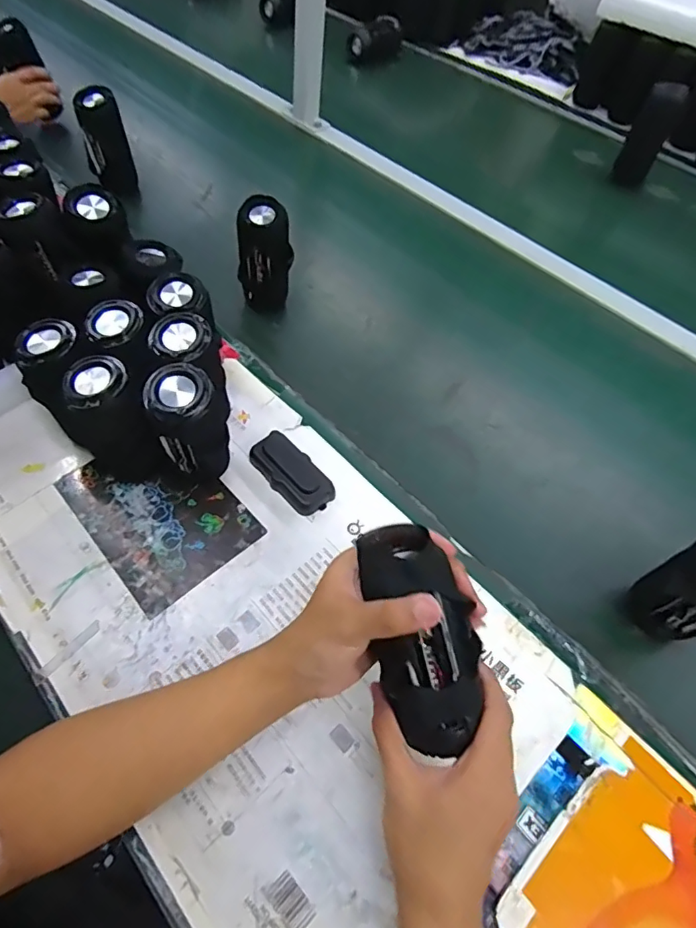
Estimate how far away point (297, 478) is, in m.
0.559
